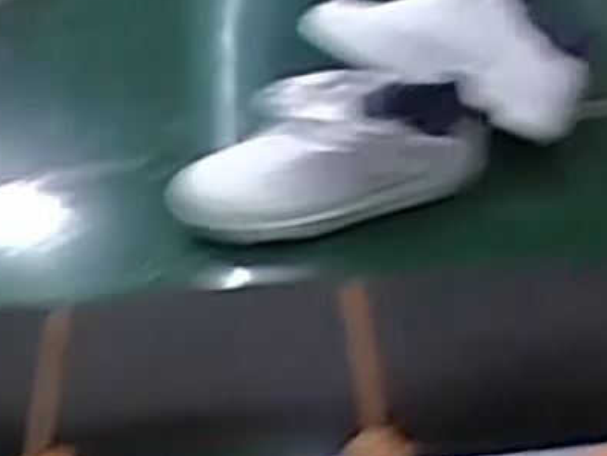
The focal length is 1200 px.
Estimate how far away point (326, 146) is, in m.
1.040
